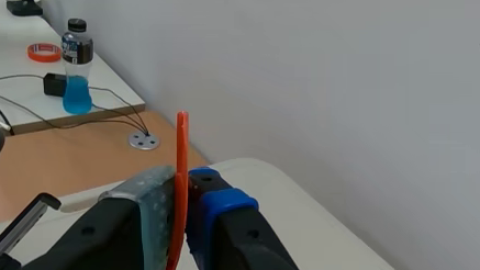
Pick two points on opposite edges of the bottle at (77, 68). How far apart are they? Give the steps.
True span ~ 22.2 cm
Opposite edges: (77, 19), (77, 113)
Span in pixels = 113 - 19 = 94 px
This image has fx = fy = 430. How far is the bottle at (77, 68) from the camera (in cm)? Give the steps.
Depth = focal length * true span / span in pixels = 430 * 22.2 / 94 = 101.6 cm
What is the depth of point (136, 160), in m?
0.96
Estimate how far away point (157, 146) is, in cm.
101.3
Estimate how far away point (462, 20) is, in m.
0.52
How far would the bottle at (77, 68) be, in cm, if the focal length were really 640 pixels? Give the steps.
Depth = focal length * true span / span in pixels = 640 * 22.2 / 94 = 151.1 cm
